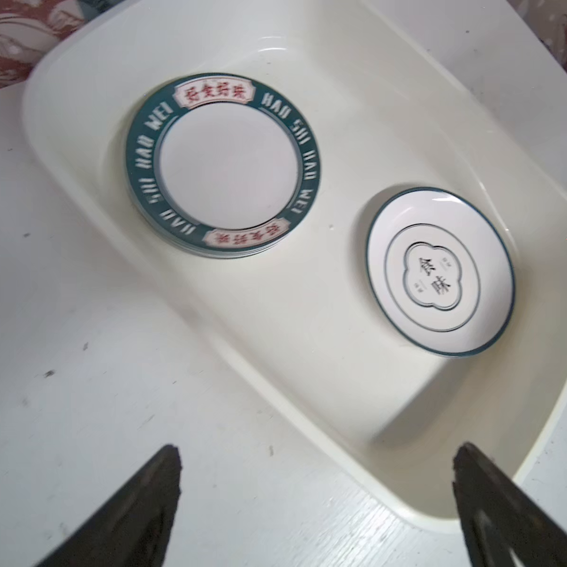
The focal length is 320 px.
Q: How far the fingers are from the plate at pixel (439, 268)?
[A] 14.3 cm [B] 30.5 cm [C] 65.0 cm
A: B
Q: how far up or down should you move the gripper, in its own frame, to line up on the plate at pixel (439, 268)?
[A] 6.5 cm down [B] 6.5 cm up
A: A
